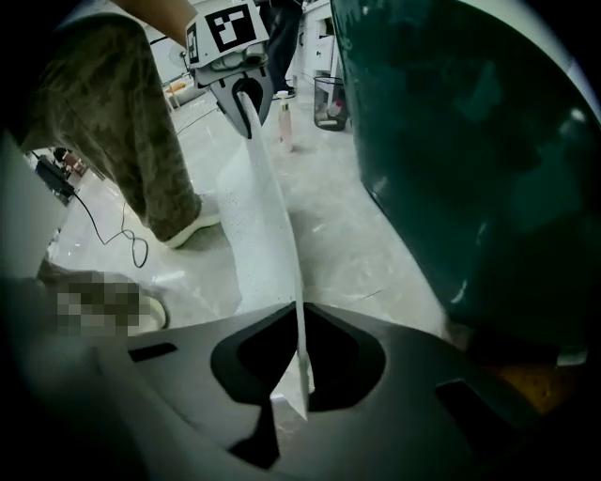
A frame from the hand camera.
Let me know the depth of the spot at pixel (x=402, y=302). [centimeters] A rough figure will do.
36 centimeters
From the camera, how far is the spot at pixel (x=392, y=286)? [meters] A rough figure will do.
0.38 meters
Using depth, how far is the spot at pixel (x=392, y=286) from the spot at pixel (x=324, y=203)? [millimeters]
346 millimeters
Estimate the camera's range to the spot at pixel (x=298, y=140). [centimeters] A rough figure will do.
63 centimeters
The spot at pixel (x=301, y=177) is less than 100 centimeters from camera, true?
yes
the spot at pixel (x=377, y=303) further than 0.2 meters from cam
yes
